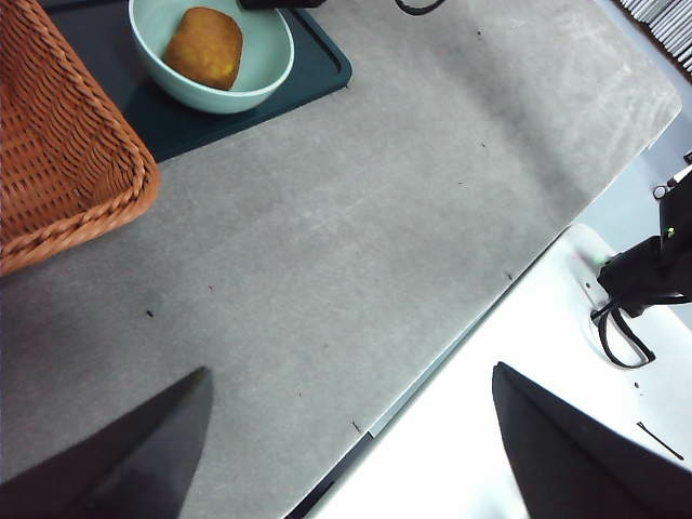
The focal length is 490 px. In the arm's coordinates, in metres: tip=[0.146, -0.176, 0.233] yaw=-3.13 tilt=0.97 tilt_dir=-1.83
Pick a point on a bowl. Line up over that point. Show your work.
Bowl: pixel (268, 56)
Spot straight below the gripper: (224, 491)
Error right in the image: about -0.015 m (measured in the arm's xy plane; from this camera angle, the point appears right of the landing spot)
Error up in the image: about 0.326 m
Image right, in the arm's axes = (cos(yaw), sin(yaw)) = (cos(-3.13), sin(-3.13)) = (-1.000, -0.012)
Image up, in the arm's axes = (-sin(yaw), cos(yaw)) = (0.012, -1.000)
Move = error right * image right + error up * image up = -0.015 * (-1.000, -0.012) + 0.326 * (0.012, -1.000) = (0.019, -0.326) m
Target = tip + move = (0.146, -0.176) + (0.019, -0.326) = (0.165, -0.502) m
Distance to move = sqrt(0.019^2 + (-0.326)^2) = 0.327 m
Already lined up (within 0.02 m)? 0.327 >= 0.02, so no
